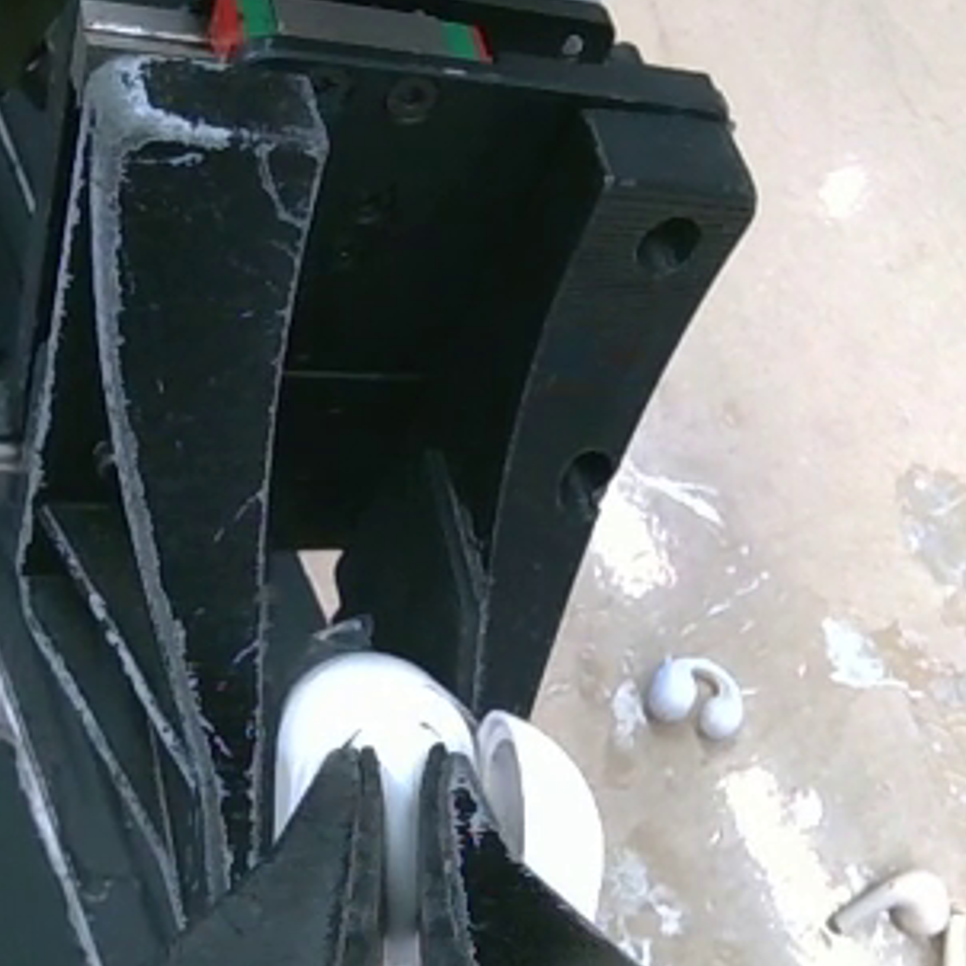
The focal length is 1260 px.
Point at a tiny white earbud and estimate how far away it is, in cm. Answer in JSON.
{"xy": [679, 686], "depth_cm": 36.7}
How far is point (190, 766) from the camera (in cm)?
16.3
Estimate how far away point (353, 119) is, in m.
0.132
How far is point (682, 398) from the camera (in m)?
0.401
